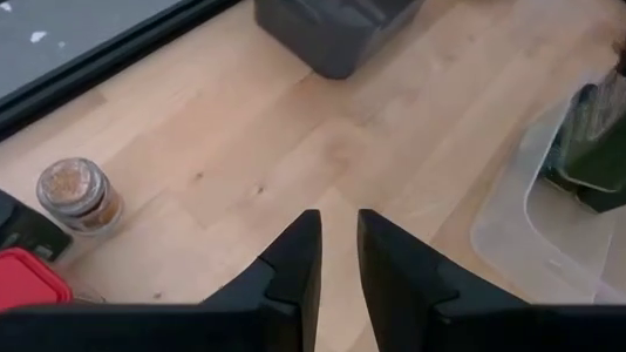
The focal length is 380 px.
**Question:** What depth does the camera see the surface at (305, 130) at?
**Answer:** Maybe 34.9cm.

**Question:** Tell me the distance from the viewpoint to the surface at (124, 19).
**Answer:** About 137.1cm.

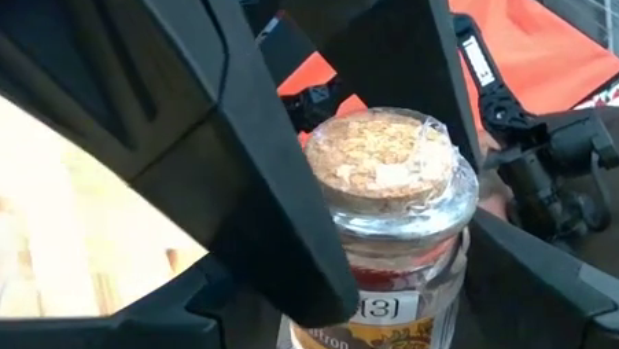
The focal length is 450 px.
**Question:** What depth does the camera see the surface at (287, 172) at?
**Answer:** Maybe 6.3cm.

**Question:** Tell me the distance from the viewpoint to the surface at (574, 13).
**Answer:** About 322.2cm.

